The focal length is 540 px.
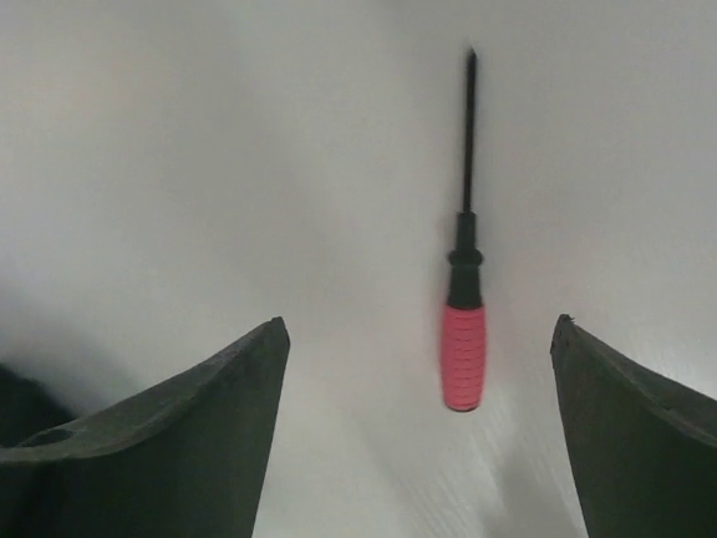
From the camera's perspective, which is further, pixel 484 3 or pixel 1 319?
pixel 1 319

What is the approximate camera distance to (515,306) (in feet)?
0.823

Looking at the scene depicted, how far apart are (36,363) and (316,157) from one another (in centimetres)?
20.2

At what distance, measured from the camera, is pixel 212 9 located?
22.0cm

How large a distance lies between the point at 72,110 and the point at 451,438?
24.3 centimetres

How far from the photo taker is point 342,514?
0.330 meters

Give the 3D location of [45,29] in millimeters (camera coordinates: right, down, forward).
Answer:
(-127, -98, 236)

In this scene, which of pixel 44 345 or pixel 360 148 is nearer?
pixel 360 148

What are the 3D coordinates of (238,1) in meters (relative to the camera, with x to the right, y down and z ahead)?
(-0.046, -0.105, 0.217)

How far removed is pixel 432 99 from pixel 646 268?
123mm

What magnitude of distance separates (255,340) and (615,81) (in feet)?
0.565

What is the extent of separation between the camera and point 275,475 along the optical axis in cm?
32.4

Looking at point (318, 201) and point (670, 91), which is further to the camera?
point (318, 201)

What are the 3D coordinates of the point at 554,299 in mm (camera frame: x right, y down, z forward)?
(93, 15, 246)

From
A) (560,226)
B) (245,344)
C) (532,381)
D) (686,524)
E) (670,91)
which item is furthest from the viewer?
(532,381)

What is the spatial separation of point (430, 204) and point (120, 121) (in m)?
0.140

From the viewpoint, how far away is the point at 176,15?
22.4 centimetres

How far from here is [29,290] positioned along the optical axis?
295mm

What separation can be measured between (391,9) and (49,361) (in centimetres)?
25.9

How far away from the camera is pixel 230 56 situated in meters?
0.226

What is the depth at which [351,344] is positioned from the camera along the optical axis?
276 millimetres

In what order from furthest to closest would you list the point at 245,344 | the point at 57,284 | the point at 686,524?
the point at 57,284 → the point at 245,344 → the point at 686,524

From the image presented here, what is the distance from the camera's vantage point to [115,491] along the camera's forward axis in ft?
0.226
